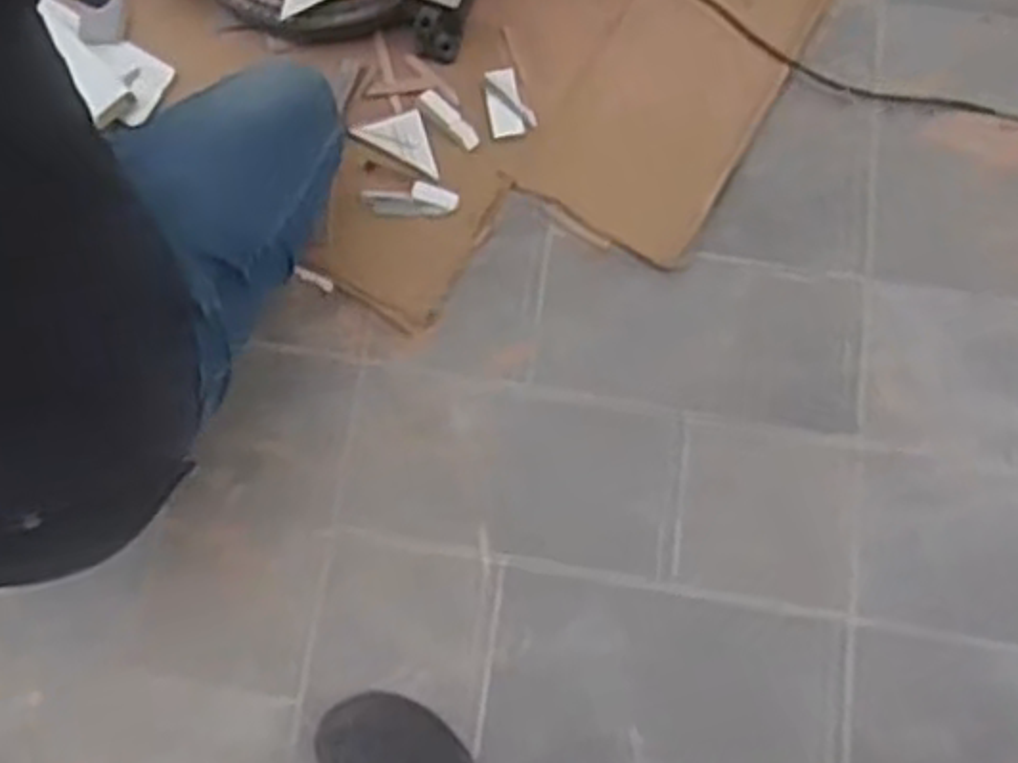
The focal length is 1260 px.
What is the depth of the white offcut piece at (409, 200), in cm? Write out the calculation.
Opposite edges: (361, 198), (459, 198)
True size ≈ 12.4 cm
Size in the image = 459 - 361 = 98 px
Depth = focal length * true size / size in the image = 1260 * 12.4 / 98 = 159.4 cm
